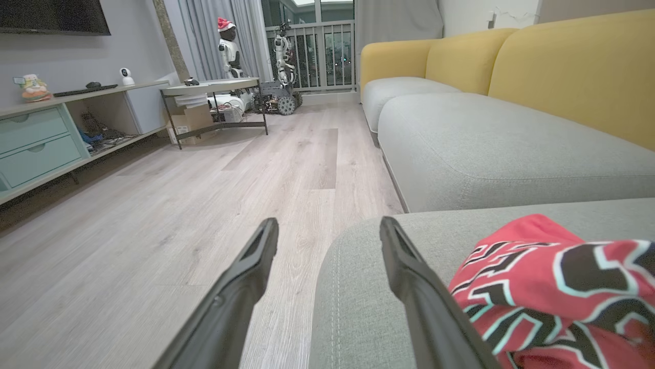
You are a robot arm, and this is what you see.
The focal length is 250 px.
Checking: how far is the point at (287, 179) from the point at (169, 216) (m)? Just the number.

0.58

Tell me whether the point at (62, 83) is closer to the camera than the point at (169, 216).

nope

What's the depth of the point at (287, 179) in this frame (m)? Just the number.

1.41

From where this photo was taken, how far away is the point at (279, 197) (m)? Just the number.

1.24

Give me the depth of the point at (119, 129). In m, please. Just the number.

1.86

At what distance from the camera does the point at (553, 293) appear (m)? Just the number.

0.12

Give me the direct distance from the point at (119, 129) to the point at (287, 162). In m, please. Just the number.

1.33

the point at (287, 162) further than 2.8 meters from cam

nope

